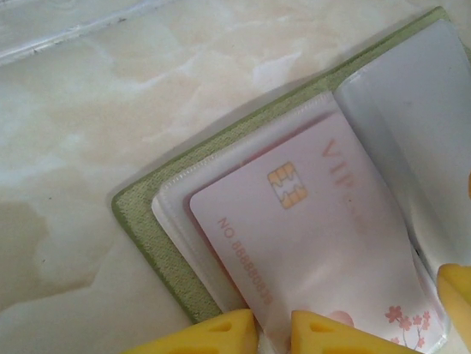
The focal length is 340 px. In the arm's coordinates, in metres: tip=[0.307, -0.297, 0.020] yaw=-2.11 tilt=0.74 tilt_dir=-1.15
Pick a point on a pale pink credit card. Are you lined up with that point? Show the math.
Pale pink credit card: pixel (316, 228)
Going straight down, the gripper lands at: (270, 327)
Offset right in the image ≈ 0.014 m
Offset up in the image ≈ 0.028 m
Image right, in the arm's axes = (cos(yaw), sin(yaw)) = (cos(-2.11), sin(-2.11)) = (-0.513, -0.858)
Image up, in the arm's axes = (-sin(yaw), cos(yaw)) = (0.858, -0.513)
Move = offset right * image right + offset up * image up = 0.014 * (-0.513, -0.858) + 0.028 * (0.858, -0.513) = (0.017, -0.026) m
New position = tip + move = (0.307, -0.297) + (0.017, -0.026) = (0.324, -0.323) m
Length of the move = sqrt(0.017^2 + (-0.026)^2) = 0.031 m
Lined up (within 0.02 m)? 0.031 >= 0.02, so no
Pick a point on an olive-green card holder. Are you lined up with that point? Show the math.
Olive-green card holder: pixel (140, 220)
Going straight down, the gripper lands at: (270, 327)
Offset right in the image ≈ -0.034 m
Offset up in the image ≈ 0.028 m
Image right, in the arm's axes = (cos(yaw), sin(yaw)) = (cos(-2.11), sin(-2.11)) = (-0.513, -0.858)
Image up, in the arm's axes = (-sin(yaw), cos(yaw)) = (0.858, -0.513)
Move = offset right * image right + offset up * image up = -0.034 * (-0.513, -0.858) + 0.028 * (0.858, -0.513) = (0.041, 0.015) m
New position = tip + move = (0.307, -0.297) + (0.041, 0.015) = (0.348, -0.282) m
Length of the move = sqrt(0.041^2 + 0.015^2) = 0.044 m
Lined up (within 0.02 m)? 0.044 >= 0.02, so no
